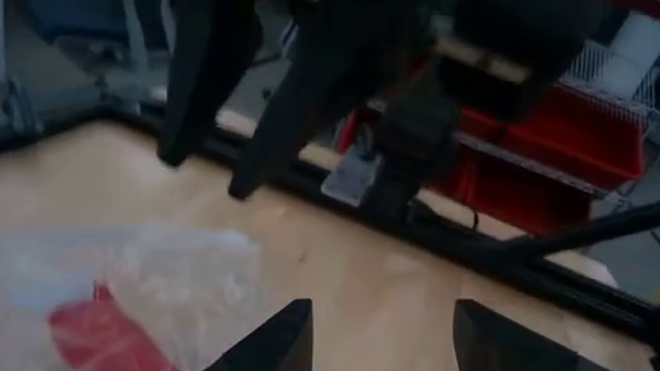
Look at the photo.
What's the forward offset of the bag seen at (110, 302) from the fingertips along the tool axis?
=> 145 millimetres.
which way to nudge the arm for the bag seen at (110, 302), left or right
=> Left.
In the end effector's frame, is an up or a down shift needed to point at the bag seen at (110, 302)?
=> Down.
